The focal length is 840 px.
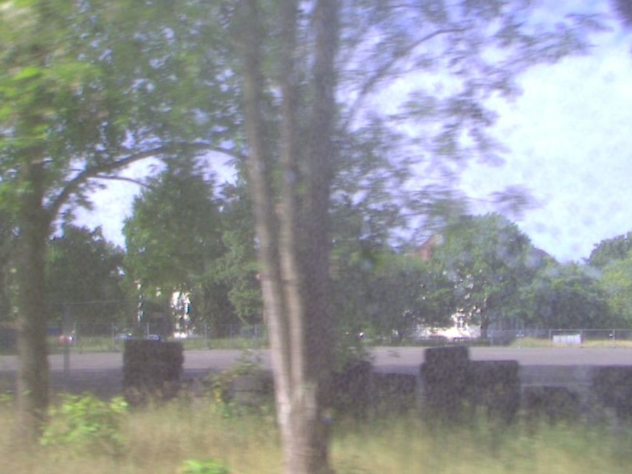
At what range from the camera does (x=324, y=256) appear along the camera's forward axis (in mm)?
5592

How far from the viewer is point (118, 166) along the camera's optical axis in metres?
8.70

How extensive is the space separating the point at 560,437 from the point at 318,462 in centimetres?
309

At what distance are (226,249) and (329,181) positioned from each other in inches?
166

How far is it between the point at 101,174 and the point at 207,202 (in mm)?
1151

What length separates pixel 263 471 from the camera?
6.78 metres

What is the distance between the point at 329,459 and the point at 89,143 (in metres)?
3.98

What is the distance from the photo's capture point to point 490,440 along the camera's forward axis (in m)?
8.36

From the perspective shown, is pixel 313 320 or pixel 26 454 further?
pixel 26 454

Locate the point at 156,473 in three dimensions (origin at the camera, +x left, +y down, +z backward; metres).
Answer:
(1.37, 1.94, -7.01)

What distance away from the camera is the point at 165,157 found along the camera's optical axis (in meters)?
8.57

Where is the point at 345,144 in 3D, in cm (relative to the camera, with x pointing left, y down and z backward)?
(-20, -59, -580)

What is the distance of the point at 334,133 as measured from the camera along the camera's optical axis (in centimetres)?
580

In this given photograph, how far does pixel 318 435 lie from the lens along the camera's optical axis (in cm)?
538

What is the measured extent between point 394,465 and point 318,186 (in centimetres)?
253

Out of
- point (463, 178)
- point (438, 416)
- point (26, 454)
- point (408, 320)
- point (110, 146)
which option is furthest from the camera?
point (408, 320)

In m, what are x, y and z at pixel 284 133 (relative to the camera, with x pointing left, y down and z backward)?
(0.22, -0.69, -6.02)

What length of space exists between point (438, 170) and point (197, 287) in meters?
4.09

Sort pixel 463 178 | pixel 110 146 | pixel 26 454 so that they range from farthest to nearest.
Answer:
1. pixel 110 146
2. pixel 26 454
3. pixel 463 178

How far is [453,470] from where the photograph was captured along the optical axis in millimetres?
6934

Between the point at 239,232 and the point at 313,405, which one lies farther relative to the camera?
the point at 239,232

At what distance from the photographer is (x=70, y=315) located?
1693 cm

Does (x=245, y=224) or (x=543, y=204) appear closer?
(x=543, y=204)
